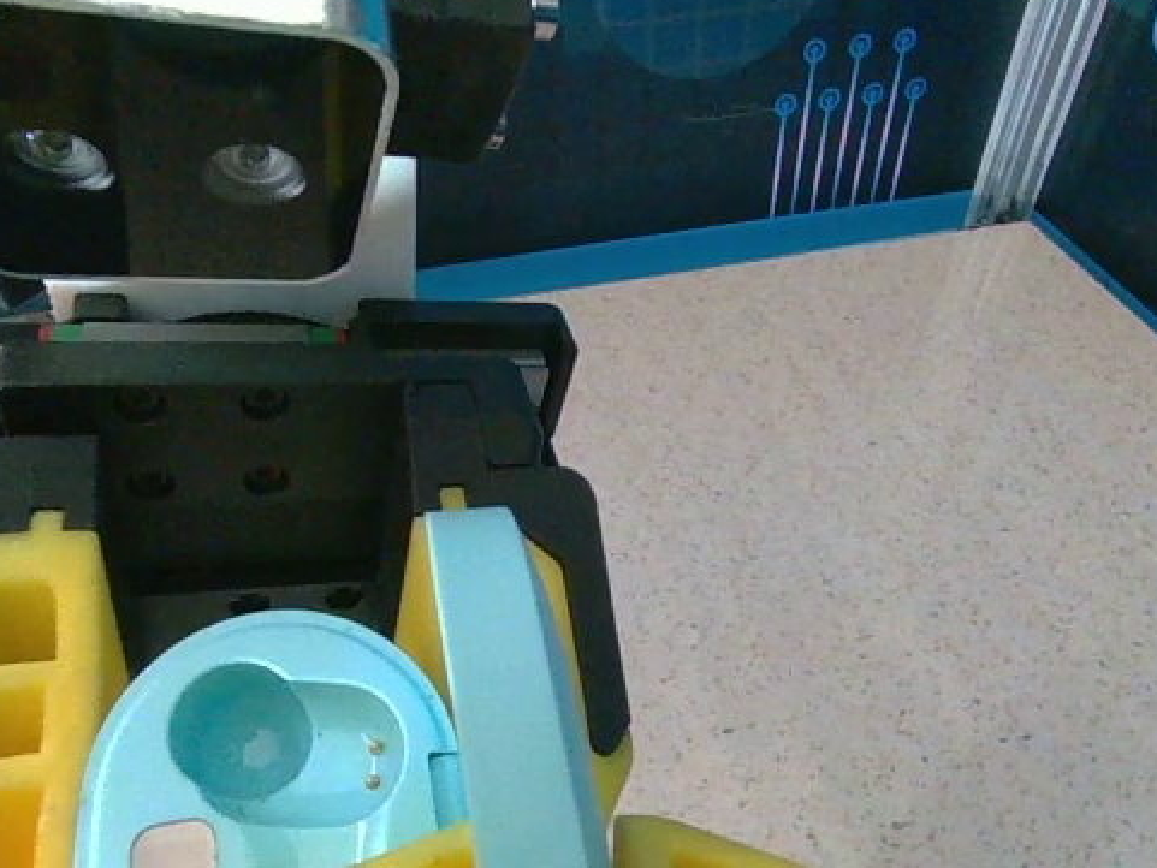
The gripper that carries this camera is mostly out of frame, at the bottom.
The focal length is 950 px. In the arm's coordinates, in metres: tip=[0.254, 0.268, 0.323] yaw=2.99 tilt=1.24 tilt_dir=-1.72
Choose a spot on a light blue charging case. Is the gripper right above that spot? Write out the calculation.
Light blue charging case: at (289, 732)
Where the gripper would land: (570, 861)
Gap right in the image ≈ -0.032 m
Gap up in the image ≈ 0.016 m
Image right, in the arm's axes = (cos(yaw), sin(yaw)) = (cos(2.99), sin(2.99)) = (-0.989, 0.151)
Image up, in the arm's axes = (-sin(yaw), cos(yaw)) = (-0.151, -0.989)
Move = gap right × image right + gap up × image up = -0.032 × (-0.989, 0.151) + 0.016 × (-0.151, -0.989) = (0.029, -0.021) m
Target = tip + move = (0.254, 0.268) + (0.029, -0.021) = (0.283, 0.247) m
Distance to move = √(0.029² + (-0.021)²) = 0.036 m
Lined up (within 0.02 m)? 0.036 ≥ 0.02, so no
